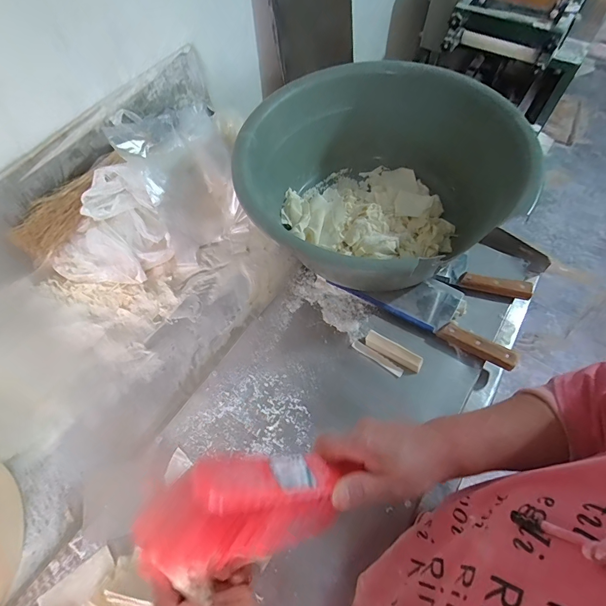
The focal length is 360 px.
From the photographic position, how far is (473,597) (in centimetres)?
22.3

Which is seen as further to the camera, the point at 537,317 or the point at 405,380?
the point at 537,317

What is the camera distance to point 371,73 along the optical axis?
64.4 centimetres

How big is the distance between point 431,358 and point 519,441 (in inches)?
10.24

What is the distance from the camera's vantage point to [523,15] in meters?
1.325

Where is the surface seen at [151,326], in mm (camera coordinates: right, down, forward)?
(-273, 42, 654)

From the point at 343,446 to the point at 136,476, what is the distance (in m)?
0.337

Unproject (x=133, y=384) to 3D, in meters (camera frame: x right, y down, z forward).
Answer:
(-0.278, 0.135, 0.597)

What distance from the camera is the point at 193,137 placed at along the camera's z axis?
0.730 m

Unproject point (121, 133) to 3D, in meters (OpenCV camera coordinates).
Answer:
(-0.313, -0.293, 0.628)

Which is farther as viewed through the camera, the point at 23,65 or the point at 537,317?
the point at 537,317

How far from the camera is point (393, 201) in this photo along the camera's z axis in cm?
69.7

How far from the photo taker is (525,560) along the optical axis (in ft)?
0.700

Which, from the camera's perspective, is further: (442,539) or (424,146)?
(424,146)

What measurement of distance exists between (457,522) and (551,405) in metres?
0.144

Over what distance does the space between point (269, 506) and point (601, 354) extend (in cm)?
186.2

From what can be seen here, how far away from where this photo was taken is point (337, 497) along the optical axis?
0.980ft

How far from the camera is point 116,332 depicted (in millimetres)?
645

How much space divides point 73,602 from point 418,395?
51.5 cm

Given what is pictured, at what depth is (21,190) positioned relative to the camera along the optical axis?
0.598m

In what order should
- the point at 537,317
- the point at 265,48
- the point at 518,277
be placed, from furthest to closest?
the point at 537,317 → the point at 265,48 → the point at 518,277

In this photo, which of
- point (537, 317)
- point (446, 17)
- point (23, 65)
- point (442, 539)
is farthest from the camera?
point (537, 317)

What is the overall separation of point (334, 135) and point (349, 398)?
52.3 centimetres
